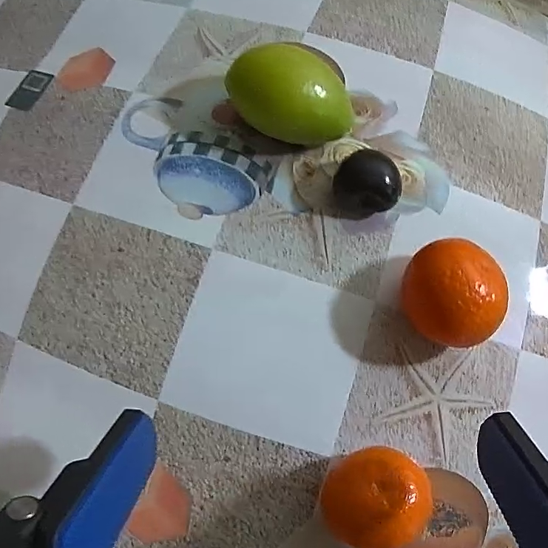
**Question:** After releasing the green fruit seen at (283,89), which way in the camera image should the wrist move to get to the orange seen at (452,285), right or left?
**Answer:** right

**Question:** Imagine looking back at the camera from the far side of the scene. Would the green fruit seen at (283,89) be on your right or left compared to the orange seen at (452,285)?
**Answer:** right

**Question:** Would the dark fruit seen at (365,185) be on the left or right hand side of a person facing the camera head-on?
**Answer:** left

